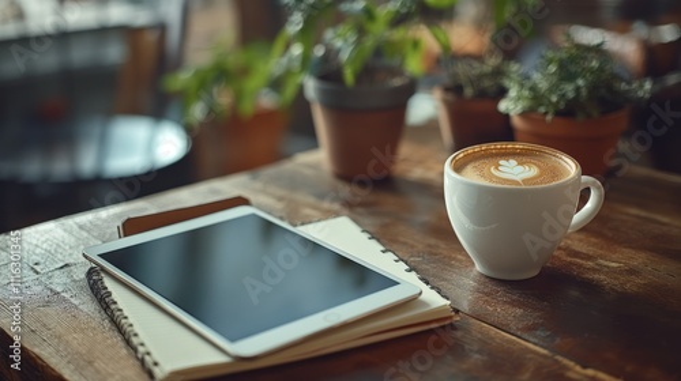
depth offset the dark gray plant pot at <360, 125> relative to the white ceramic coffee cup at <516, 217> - 259 mm
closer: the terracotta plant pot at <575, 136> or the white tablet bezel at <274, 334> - the white tablet bezel
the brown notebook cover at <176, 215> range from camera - 1061 mm
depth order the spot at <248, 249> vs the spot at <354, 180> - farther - the spot at <354, 180>
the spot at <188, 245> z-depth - 1008 mm
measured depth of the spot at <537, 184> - 955 mm
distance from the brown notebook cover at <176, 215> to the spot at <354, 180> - 229 mm
